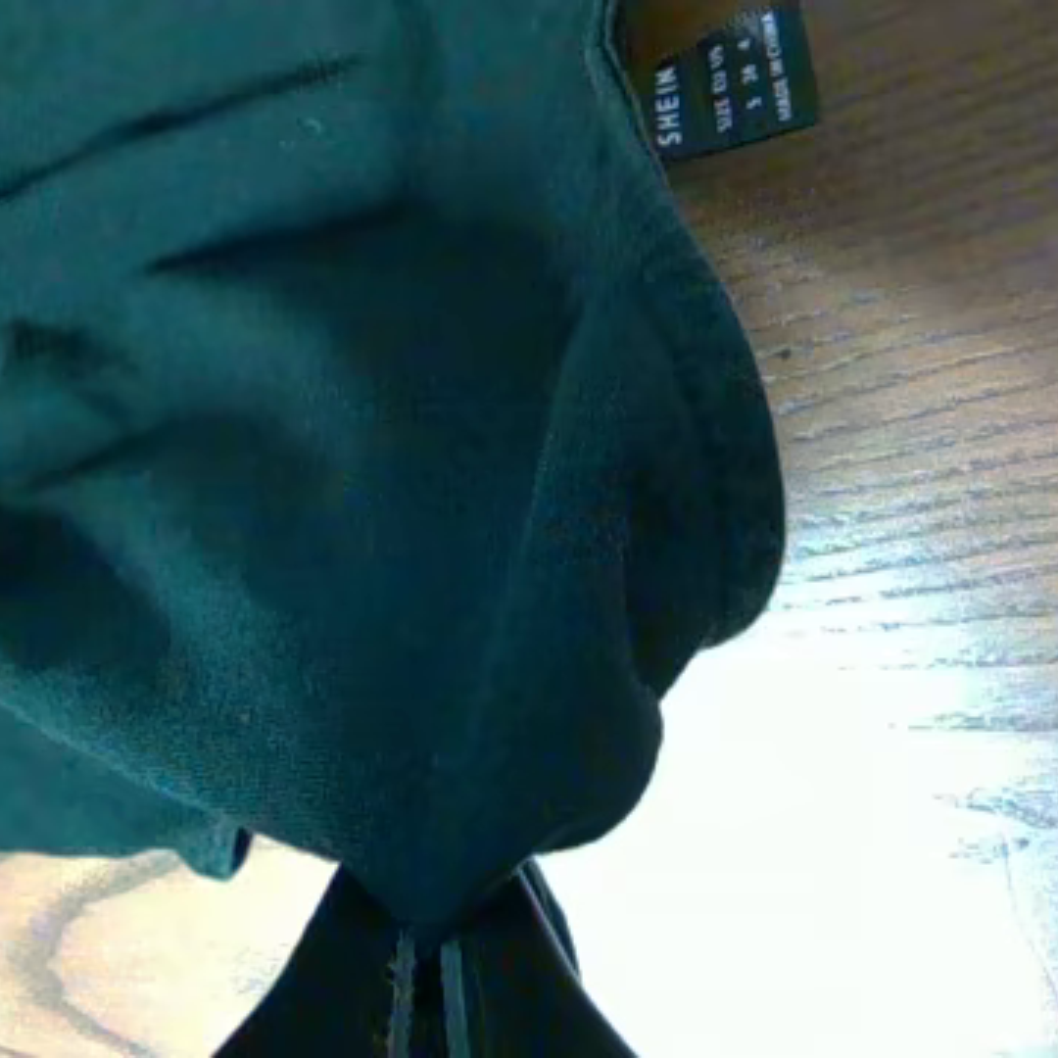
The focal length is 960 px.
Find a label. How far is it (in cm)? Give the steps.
Pixel: (727, 98)
Opposite edges: (645, 105), (809, 59)
Apparent size = √((809 − 645)² + (105 − 59)²) = 170 px
Actual size ≈ 2.8 cm
Depth = focal length × actual size / apparent size = 960 × 2.8 / 170 = 15.8 cm
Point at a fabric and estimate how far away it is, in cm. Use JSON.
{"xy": [133, 421], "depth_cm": 23.0}
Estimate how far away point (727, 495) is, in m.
0.17
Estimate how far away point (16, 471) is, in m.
0.25
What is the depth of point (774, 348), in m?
0.17
